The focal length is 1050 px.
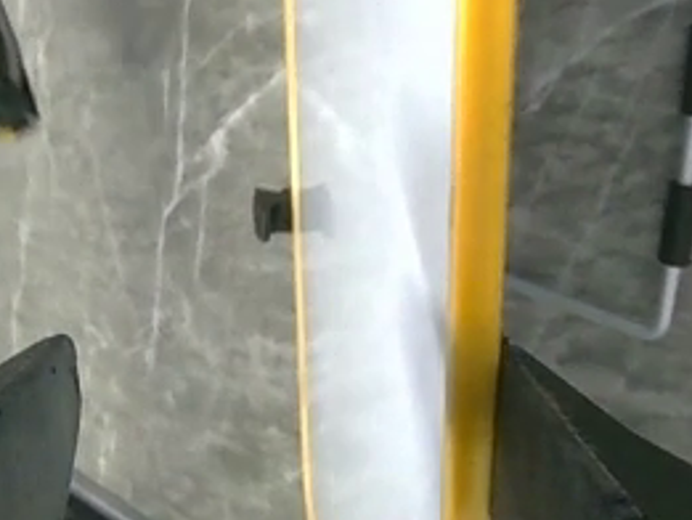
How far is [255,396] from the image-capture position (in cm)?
52.8

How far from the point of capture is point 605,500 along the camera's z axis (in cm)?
9.1

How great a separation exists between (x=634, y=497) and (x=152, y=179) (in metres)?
0.462

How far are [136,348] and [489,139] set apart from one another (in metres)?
0.494

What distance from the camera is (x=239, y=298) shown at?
1.672ft

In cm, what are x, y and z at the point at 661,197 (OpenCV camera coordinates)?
(10.0, -2.0, 33.2)

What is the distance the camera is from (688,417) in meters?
0.351

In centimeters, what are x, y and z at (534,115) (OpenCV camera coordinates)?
(6.4, -4.9, 35.5)

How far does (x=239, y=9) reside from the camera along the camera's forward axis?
443 millimetres

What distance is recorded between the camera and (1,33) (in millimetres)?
463

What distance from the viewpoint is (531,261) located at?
37.7cm

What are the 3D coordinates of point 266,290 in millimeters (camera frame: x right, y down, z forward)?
(-38, 14, 492)

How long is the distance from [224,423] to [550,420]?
17.98 inches

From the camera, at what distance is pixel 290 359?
0.497m

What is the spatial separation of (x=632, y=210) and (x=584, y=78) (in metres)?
0.046

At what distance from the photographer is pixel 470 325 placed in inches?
5.46

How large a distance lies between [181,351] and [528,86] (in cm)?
28.1
